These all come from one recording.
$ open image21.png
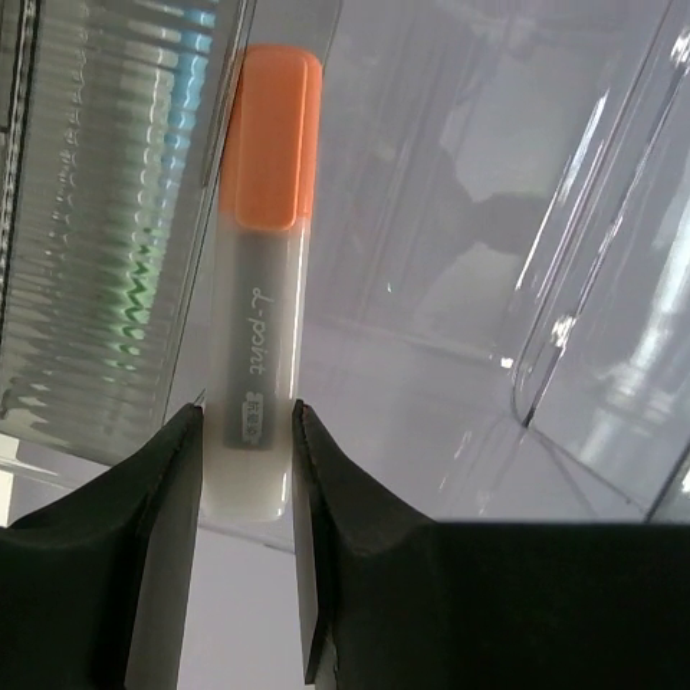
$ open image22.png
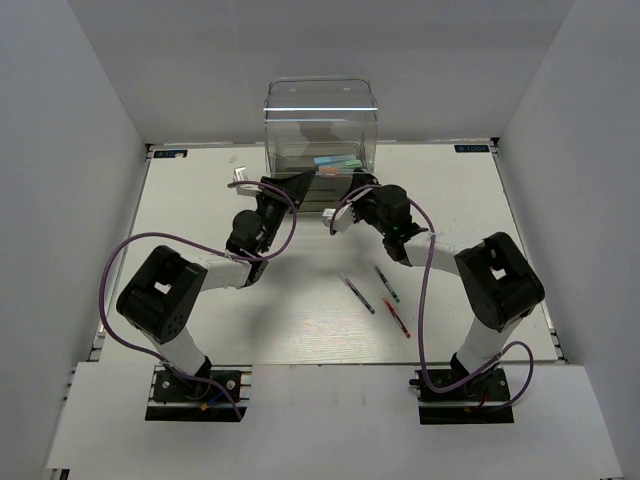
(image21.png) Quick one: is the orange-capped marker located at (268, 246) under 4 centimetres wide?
Yep.

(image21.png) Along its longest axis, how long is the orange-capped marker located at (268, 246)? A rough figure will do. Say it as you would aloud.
Eleven centimetres.

